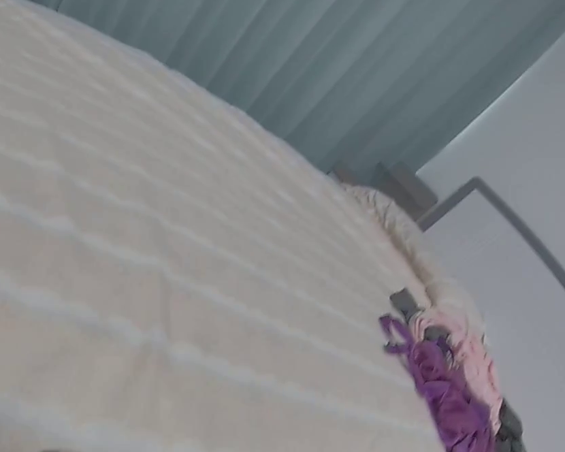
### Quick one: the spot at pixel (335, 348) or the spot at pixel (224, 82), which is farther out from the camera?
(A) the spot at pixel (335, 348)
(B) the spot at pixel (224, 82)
B

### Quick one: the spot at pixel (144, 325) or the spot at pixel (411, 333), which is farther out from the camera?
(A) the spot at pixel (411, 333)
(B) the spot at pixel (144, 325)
A

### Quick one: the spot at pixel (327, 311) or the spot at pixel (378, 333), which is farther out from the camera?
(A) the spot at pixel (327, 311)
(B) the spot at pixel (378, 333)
B

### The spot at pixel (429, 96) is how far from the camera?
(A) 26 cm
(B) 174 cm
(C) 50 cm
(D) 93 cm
B

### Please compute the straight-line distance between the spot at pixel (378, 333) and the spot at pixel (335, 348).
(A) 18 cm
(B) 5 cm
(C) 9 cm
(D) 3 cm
A

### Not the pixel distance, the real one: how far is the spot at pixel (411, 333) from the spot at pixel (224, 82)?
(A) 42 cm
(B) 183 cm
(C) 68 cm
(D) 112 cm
D

